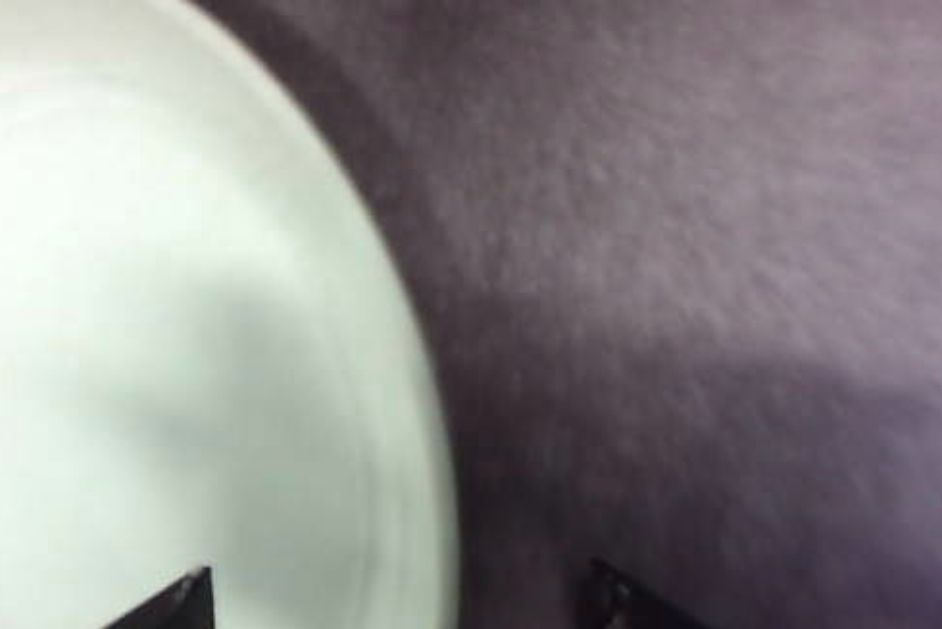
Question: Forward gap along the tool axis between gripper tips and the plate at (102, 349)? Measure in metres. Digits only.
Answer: 0.053

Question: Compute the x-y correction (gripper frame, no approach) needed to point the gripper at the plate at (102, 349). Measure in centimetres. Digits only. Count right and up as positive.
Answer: -5.9, 2.3

